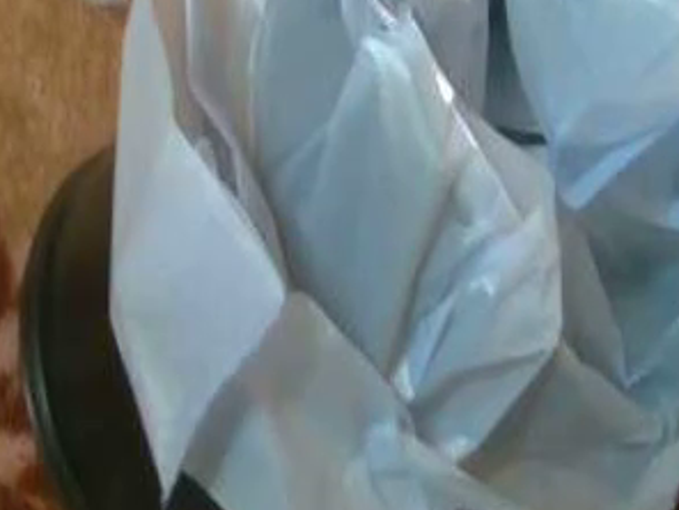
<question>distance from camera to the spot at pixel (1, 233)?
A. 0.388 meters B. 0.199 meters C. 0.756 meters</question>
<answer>A. 0.388 meters</answer>
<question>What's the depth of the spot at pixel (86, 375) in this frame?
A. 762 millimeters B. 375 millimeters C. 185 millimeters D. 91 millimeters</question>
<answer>B. 375 millimeters</answer>
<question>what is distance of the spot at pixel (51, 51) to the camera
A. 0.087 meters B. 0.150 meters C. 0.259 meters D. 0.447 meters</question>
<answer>D. 0.447 meters</answer>
